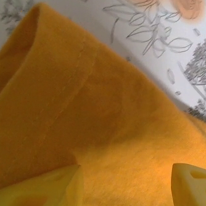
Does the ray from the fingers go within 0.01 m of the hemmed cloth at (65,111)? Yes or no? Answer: no
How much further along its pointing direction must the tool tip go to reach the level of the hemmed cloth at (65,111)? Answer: about 7 mm
